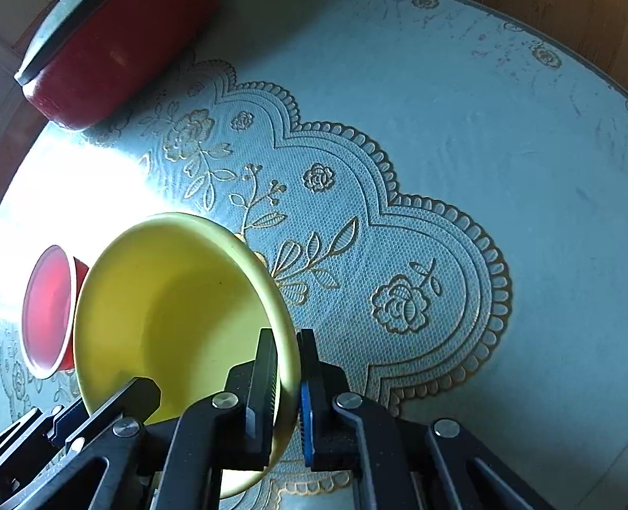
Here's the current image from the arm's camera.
(1) depth check: the spot at 213,409 vs the floral table mat at 422,213, which is farther
Solution: floral table mat at 422,213
(2) The floral table mat at 422,213 from the spot at 370,219, distance in centimeters?
Solution: 3.0
(3) Determine whether the spot at 239,293 or the spot at 370,219 is closer to the camera.
Solution: spot at 239,293
(4) The spot at 480,44 is how far from the spot at 547,244 in centimeters?
Solution: 16.6
(5) How far back from the lens is the spot at 547,244 in centimeters?
Solution: 14.0
